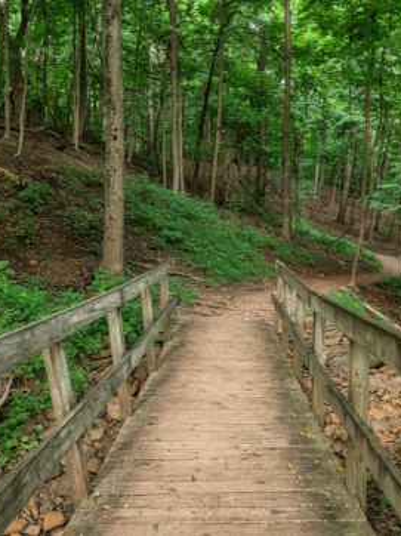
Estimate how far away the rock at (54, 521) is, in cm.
322.9
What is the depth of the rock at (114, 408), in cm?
478.1
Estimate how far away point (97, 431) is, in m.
4.38
